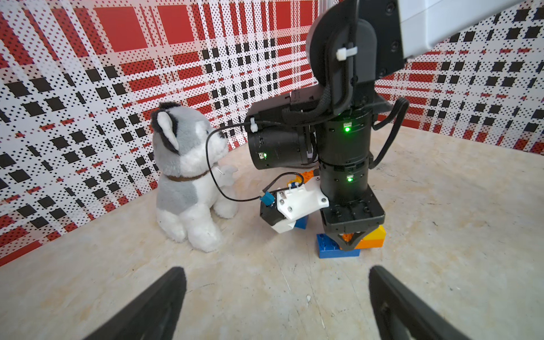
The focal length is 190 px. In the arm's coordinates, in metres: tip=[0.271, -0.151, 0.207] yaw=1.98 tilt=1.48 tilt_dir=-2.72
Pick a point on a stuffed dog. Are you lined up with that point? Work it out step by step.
Stuffed dog: pixel (187, 194)
Spot straight below the gripper: below the picture
Error right in the picture ≈ -0.157 m
Error up in the picture ≈ 0.194 m
Picture right, in the arm's axes = (cos(yaw), sin(yaw)) = (cos(1.98), sin(1.98)) = (-0.398, 0.917)
Picture up, in the arm's axes = (-sin(yaw), cos(yaw)) = (-0.917, -0.398)
Move = error right × picture right + error up × picture up = -0.157 × (-0.398, 0.917) + 0.194 × (-0.917, -0.398) = (-0.115, -0.221) m
Target = tip + move = (0.271, -0.151) + (-0.115, -0.221) = (0.156, -0.372) m
Length of the move = √((-0.115)² + (-0.221)²) = 0.249 m
Lined up (within 0.02 m)? 0.249 ≥ 0.02, so no
